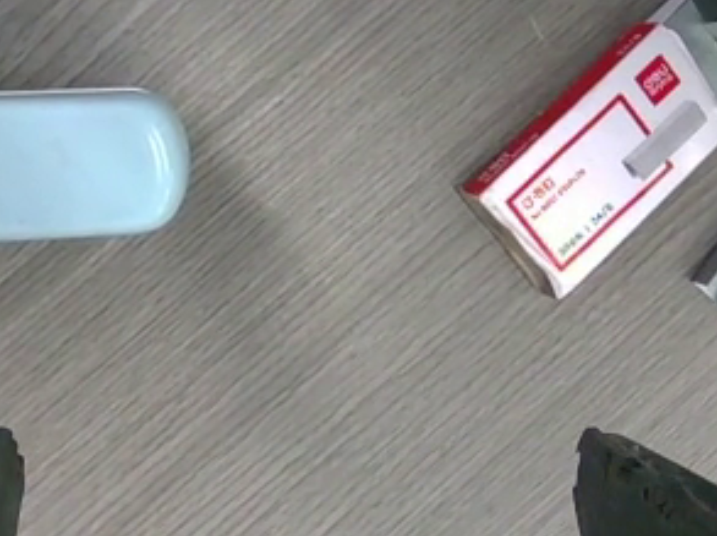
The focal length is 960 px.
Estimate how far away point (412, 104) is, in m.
0.252
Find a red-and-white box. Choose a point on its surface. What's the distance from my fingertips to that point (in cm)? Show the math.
Where the fingertips would meet: pixel (293, 448), depth ≈ 14.9 cm
Red-and-white box: pixel (566, 192), depth ≈ 25.6 cm
Forward = object depth − fingertip depth = 25.6 − 14.9 = 10.7 cm
Right of the fingertips ≈ 7.0 cm
Down from the fingertips ≈ -5.5 cm
Distance = √(forward² + right² + down²) = √(10.7² + 7.0² + (-5.5)²) = 13.9 cm
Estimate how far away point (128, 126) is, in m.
0.187
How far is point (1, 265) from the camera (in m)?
0.237
